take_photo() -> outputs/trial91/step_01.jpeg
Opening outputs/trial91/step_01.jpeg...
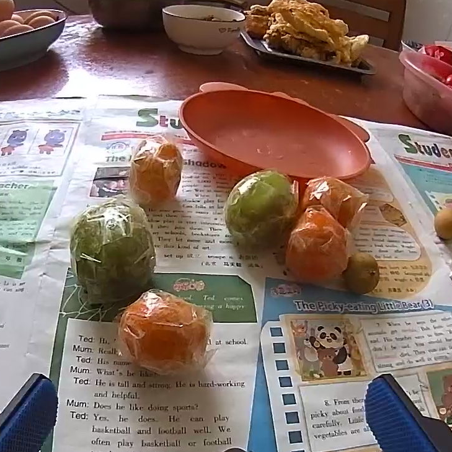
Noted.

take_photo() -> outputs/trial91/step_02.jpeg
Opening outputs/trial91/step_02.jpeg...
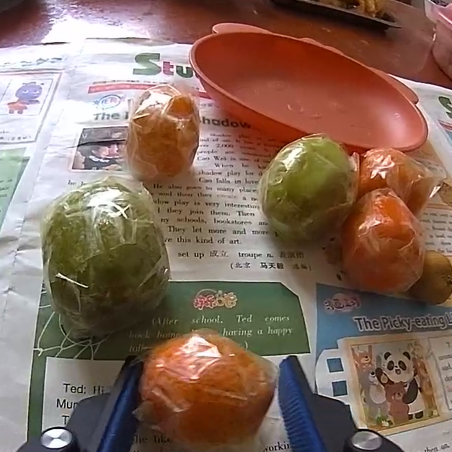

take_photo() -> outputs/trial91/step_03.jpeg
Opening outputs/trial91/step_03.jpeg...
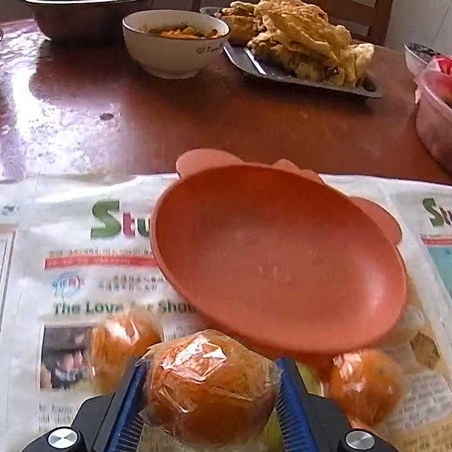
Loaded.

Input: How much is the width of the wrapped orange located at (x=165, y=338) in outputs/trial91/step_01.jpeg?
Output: 1.6 inches.
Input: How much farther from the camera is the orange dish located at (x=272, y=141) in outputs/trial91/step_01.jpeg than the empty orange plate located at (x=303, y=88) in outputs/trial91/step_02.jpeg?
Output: 2.7 inches.
